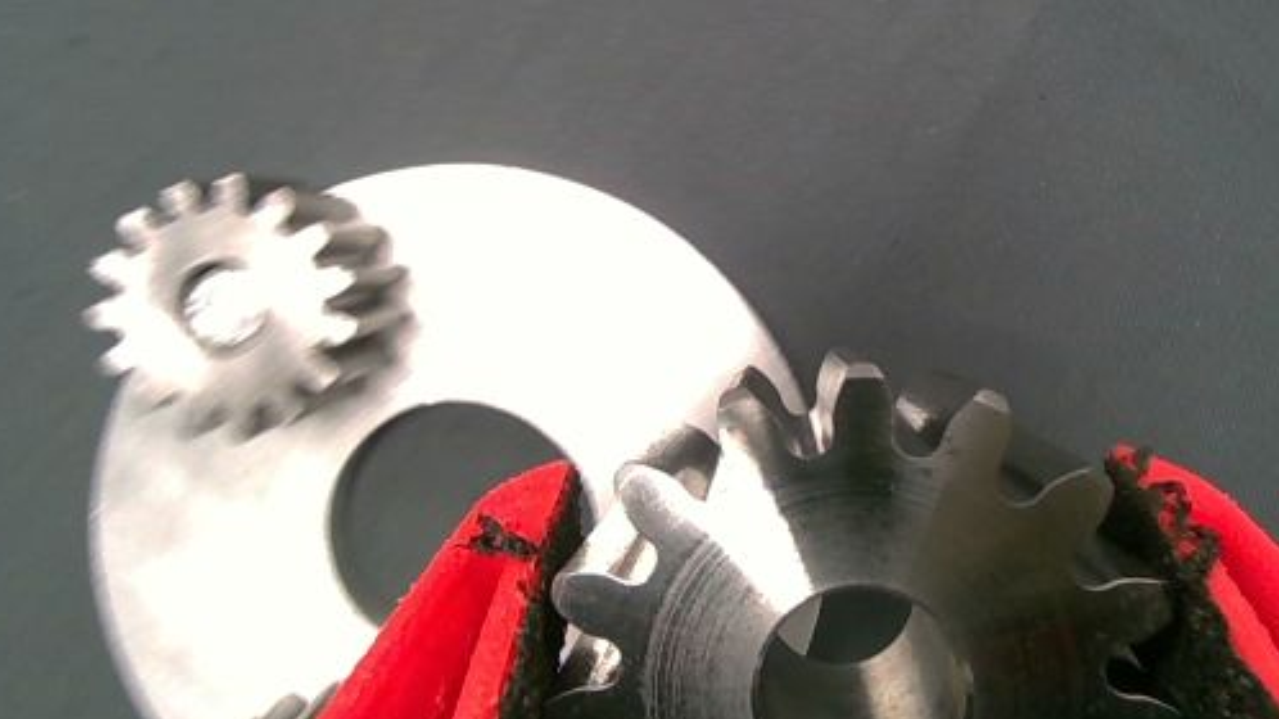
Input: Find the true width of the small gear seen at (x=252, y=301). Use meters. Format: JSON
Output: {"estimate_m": 0.046}
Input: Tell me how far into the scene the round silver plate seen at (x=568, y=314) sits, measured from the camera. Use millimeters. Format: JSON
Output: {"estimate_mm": 183}
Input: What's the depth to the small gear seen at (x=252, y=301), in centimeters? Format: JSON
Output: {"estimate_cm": 15.9}
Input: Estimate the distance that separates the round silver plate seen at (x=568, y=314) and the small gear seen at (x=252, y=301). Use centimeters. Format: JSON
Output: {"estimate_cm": 5.3}
